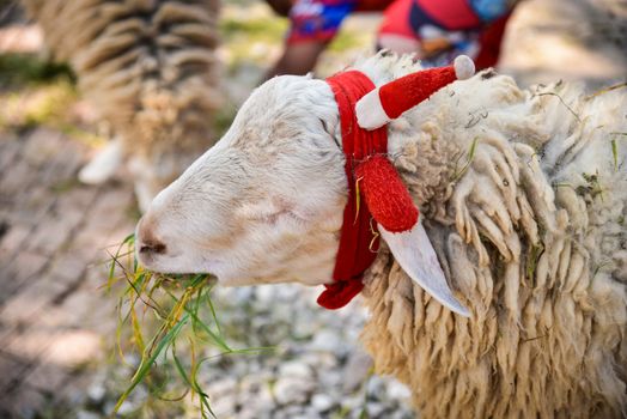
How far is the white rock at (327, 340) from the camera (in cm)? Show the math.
Endpoints: (311, 341), (341, 341)
True size ≈ 15.1 cm
Apparent size = 341 − 311 = 30 px
Focal length ≈ 620 px
Depth = focal length × true size ÷ apparent size = 620 × 15.1 ÷ 30 = 312.1 cm
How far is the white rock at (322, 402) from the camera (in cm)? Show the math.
Endpoints: (311, 402), (334, 402)
True size ≈ 10.4 cm
Apparent size = 334 − 311 = 23 px
Depth = focal length × true size ÷ apparent size = 620 × 10.4 ÷ 23 = 280.3 cm
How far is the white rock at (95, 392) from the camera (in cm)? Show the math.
Endpoints: (99, 382), (99, 401)
True size ≈ 8.7 cm
Apparent size = 401 − 382 = 19 px
Depth = focal length × true size ÷ apparent size = 620 × 8.7 ÷ 19 = 283.9 cm
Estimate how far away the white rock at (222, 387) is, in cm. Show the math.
Endpoints: (205, 390), (236, 381)
True size ≈ 15.0 cm
Apparent size = √((236 − 205)² + (390 − 381)²) = 32 px
Depth = focal length × true size ÷ apparent size = 620 × 15.0 ÷ 32 = 290.6 cm
